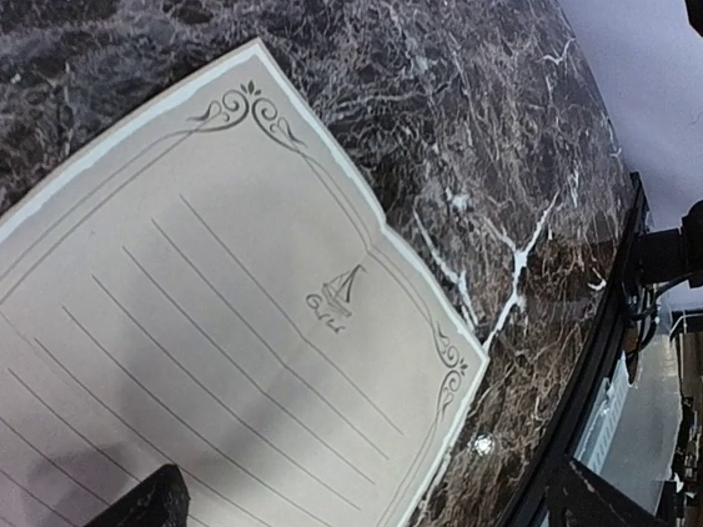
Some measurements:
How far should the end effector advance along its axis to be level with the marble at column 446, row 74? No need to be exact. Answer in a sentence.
Looking down the gripper's axis, the fingertips are behind the marble at column 446, row 74 by 20 centimetres.

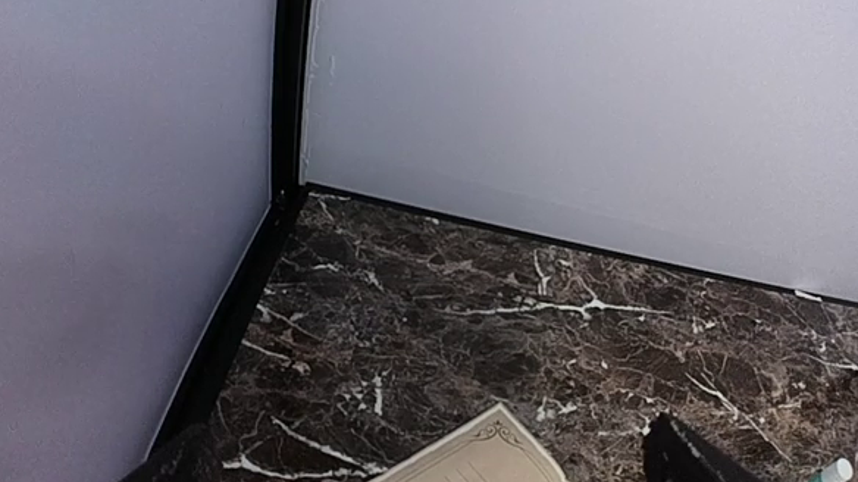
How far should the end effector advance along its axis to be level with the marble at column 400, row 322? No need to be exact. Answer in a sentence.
Looking down the gripper's axis, the fingertips are behind the marble at column 400, row 322 by 32 centimetres.

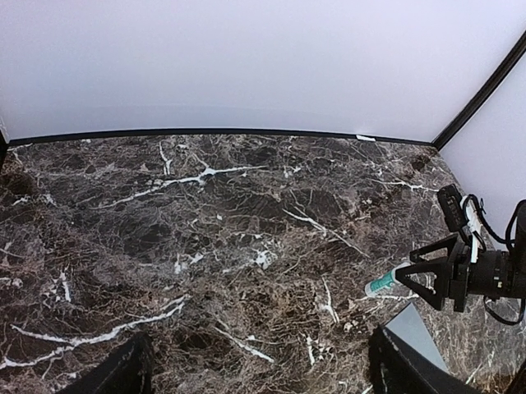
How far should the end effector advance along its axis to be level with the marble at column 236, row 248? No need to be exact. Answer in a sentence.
Looking down the gripper's axis, the fingertips are behind the marble at column 236, row 248 by 26 centimetres.

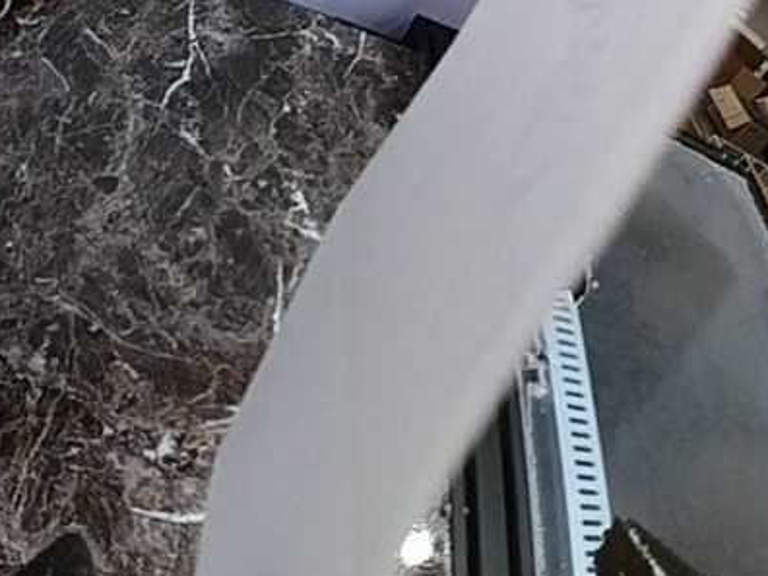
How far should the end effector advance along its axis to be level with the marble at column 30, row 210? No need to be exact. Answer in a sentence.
Looking down the gripper's axis, the fingertips are behind the marble at column 30, row 210 by 28 centimetres.

